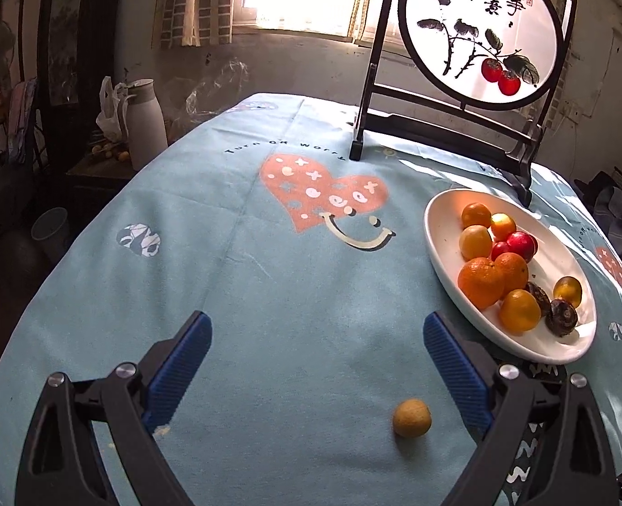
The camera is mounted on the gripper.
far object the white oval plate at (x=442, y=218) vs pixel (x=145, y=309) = white oval plate at (x=442, y=218)
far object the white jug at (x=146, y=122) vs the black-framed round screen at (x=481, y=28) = white jug
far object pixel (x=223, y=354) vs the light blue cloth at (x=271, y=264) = light blue cloth at (x=271, y=264)
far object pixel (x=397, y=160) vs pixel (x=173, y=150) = pixel (x=397, y=160)
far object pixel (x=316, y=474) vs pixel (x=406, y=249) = pixel (x=406, y=249)
